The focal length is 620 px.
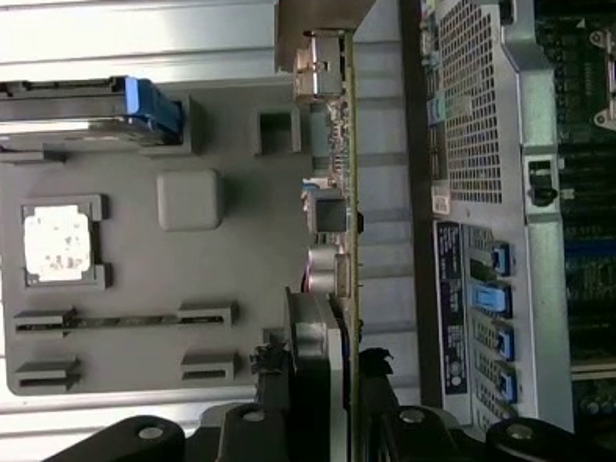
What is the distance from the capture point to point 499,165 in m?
0.298

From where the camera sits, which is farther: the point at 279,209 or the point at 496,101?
the point at 279,209

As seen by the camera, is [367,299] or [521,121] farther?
[367,299]

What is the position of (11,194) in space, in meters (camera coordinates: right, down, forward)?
(-0.205, -0.025, 0.417)

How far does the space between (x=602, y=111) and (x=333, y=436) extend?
14.30 inches

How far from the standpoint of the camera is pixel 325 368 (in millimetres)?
145

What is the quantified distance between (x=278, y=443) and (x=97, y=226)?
0.349m

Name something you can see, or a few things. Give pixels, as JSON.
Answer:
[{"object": "card", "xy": [334, 194]}]

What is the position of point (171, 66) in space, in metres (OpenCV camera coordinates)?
(-0.096, -0.116, 0.426)

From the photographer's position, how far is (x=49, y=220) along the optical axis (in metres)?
0.407

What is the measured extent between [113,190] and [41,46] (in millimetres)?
116

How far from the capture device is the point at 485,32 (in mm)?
303

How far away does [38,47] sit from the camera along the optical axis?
1.380ft

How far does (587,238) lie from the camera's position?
16.88 inches

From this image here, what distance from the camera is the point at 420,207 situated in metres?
0.426

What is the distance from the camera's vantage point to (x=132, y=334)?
430mm

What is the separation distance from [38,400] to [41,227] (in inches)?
5.02

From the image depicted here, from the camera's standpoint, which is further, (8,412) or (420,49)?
(8,412)
